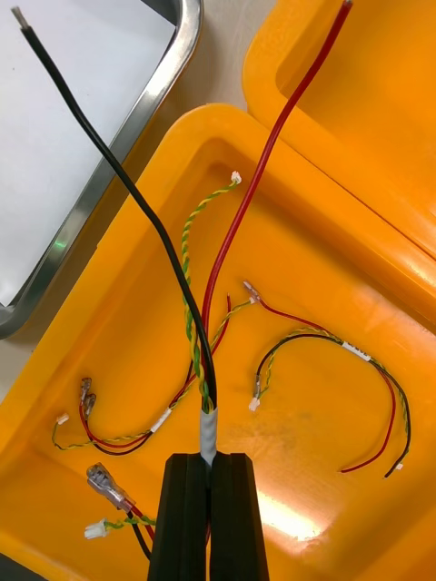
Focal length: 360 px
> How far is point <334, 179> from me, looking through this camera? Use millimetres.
It's 170 mm away.
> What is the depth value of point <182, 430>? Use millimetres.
Maybe 282 mm.
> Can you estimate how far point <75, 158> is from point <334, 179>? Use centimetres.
The distance is about 16 cm.
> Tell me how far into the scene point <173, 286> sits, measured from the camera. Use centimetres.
That's 25 cm.
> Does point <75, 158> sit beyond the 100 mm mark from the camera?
yes
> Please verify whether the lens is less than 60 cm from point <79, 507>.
yes
